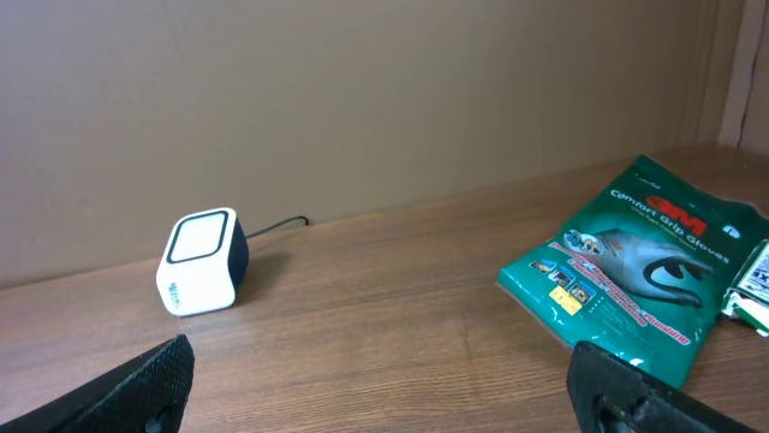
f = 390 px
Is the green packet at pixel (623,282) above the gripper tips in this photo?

Yes.

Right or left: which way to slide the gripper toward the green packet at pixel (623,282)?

Right.

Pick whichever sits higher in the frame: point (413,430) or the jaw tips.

The jaw tips.

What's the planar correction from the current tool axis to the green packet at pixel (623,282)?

Right: 7.7 in and down: 4.3 in.

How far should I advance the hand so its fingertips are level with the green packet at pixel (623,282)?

7.6 in.

